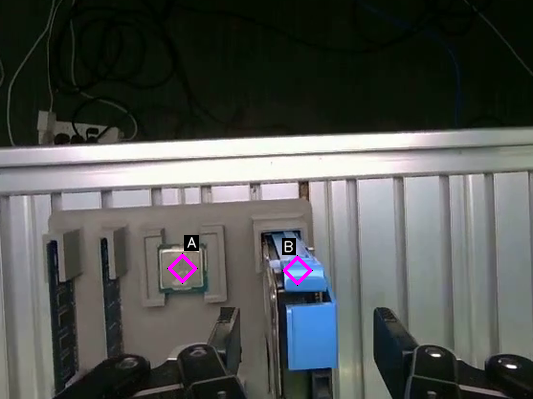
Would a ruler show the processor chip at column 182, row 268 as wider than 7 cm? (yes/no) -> No.
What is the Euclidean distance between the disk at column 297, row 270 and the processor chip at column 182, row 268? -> I get 16.0 cm.
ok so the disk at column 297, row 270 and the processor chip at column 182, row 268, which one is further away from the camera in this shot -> The processor chip, it's more distant.
